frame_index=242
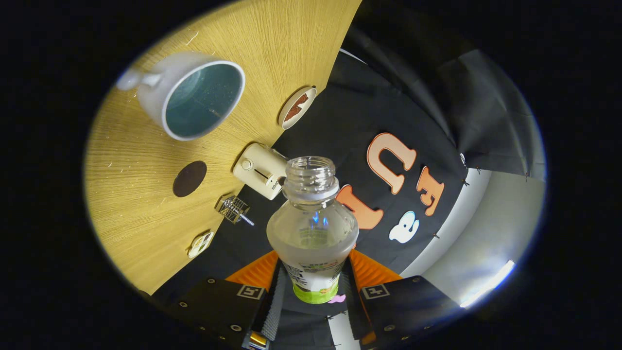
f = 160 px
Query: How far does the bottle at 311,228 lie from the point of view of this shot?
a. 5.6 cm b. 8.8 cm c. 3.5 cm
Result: b.
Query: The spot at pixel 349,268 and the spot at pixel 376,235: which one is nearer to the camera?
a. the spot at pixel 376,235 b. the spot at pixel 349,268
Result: b.
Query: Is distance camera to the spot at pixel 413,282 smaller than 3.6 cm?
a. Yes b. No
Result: b.
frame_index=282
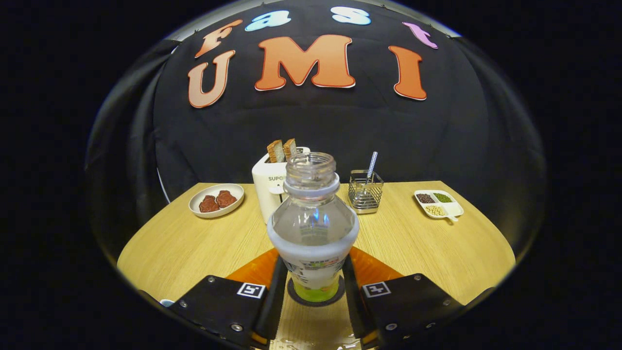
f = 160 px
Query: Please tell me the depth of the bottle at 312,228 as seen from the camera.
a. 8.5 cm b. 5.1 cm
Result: a.
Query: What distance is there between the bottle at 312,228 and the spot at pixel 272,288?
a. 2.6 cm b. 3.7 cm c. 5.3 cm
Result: c.
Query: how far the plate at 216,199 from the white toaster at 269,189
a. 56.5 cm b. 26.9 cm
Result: b.
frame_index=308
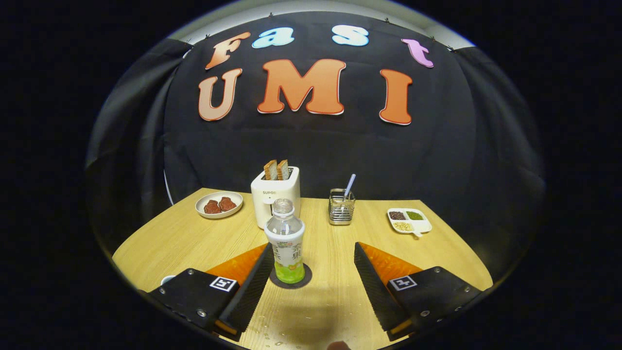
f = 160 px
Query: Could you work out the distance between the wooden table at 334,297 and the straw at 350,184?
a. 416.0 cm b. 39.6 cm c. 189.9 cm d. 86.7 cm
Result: b.
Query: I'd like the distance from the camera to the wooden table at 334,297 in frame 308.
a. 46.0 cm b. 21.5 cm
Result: b.
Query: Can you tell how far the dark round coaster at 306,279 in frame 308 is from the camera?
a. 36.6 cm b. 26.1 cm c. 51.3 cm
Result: b.
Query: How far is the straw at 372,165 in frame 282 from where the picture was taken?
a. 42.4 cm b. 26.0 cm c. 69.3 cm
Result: a.
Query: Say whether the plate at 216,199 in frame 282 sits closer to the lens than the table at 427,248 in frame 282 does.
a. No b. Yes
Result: a.
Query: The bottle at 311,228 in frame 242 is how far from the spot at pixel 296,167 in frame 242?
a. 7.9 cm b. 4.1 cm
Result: b.
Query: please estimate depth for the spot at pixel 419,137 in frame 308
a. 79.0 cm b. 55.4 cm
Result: b.
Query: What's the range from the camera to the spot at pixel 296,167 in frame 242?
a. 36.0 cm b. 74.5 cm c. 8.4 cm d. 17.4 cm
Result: c.
